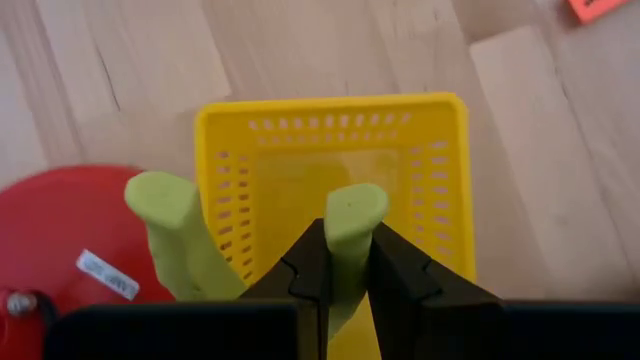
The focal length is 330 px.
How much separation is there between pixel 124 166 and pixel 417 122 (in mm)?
161

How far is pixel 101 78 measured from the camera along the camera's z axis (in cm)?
19.0

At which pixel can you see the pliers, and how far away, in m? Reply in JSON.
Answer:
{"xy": [352, 212], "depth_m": 0.083}

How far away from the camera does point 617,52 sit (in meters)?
0.188

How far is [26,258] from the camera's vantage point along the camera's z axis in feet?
0.529

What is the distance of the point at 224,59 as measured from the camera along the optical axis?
0.189m

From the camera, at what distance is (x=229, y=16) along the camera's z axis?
19.0 cm

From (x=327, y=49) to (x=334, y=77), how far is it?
0.67 inches

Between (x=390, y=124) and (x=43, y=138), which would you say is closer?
(x=390, y=124)

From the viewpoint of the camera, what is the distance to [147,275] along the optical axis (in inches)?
6.29

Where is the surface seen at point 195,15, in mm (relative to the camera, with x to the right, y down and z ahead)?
(-72, -95, 190)

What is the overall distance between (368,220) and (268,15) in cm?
15.7

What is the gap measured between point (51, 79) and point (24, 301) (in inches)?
5.21

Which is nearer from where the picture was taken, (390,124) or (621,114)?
(390,124)

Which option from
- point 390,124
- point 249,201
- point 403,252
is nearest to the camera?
point 403,252

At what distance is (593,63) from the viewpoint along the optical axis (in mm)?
188

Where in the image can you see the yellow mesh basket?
[430, 180]

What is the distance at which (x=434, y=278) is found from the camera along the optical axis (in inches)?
2.59

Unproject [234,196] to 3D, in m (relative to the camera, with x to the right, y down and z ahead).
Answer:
(-0.039, 0.009, 0.152)
